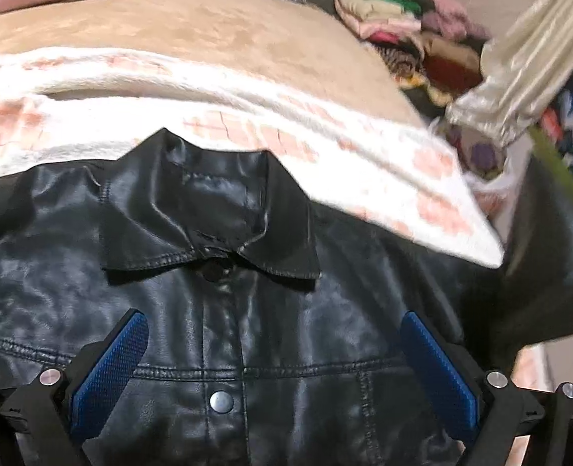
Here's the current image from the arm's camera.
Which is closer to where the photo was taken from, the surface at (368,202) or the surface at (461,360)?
the surface at (461,360)
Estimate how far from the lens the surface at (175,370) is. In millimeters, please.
167 mm
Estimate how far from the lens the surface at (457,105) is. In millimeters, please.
1408 mm
